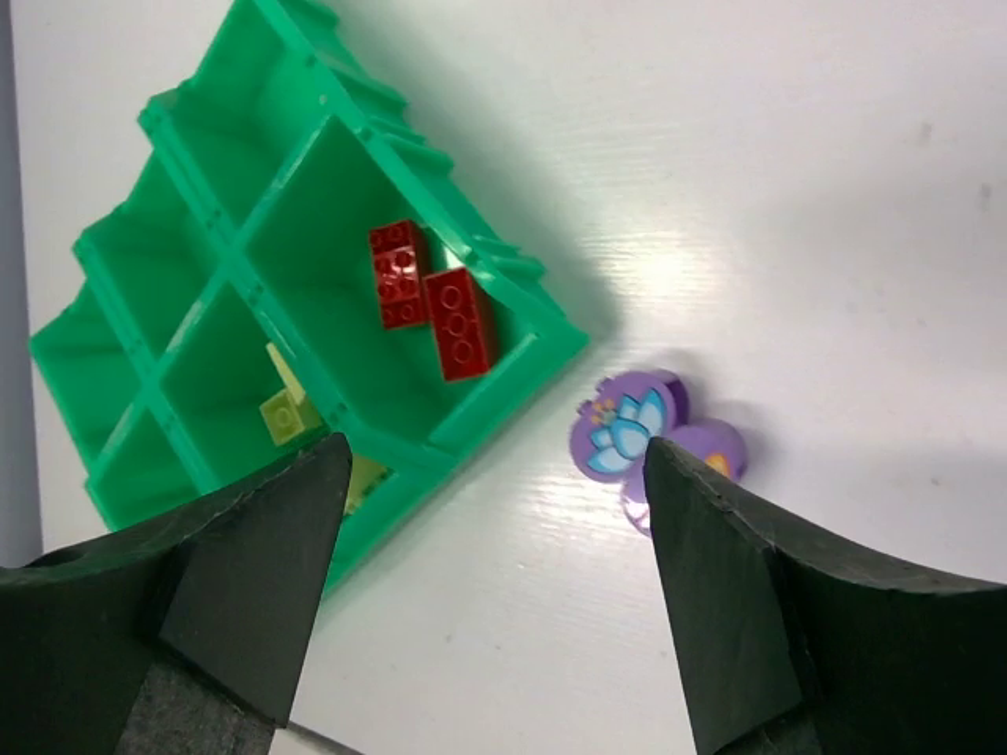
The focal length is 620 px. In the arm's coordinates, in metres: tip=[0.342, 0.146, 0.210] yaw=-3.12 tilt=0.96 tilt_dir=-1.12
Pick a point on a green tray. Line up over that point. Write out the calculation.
Green tray: at (232, 252)
Going straight down, the gripper lands at: (703, 400)
Gap right in the picture ~ -0.249 m
Gap up in the picture ~ 0.083 m
Picture right, in the arm's axes = (cos(yaw), sin(yaw)) = (cos(-3.12), sin(-3.12)) = (-1.000, -0.022)
Picture up, in the arm's axes = (-sin(yaw), cos(yaw)) = (0.022, -1.000)
Move = gap right * picture right + gap up * picture up = -0.249 * (-1.000, -0.022) + 0.083 * (0.022, -1.000) = (0.251, -0.078) m
New position = tip + move = (0.342, 0.146) + (0.251, -0.078) = (0.593, 0.068) m
Distance to move = sqrt(0.251**2 + (-0.078)**2) = 0.263 m
Lined up before moving (within 0.02 m)? 0.263 >= 0.02, so no
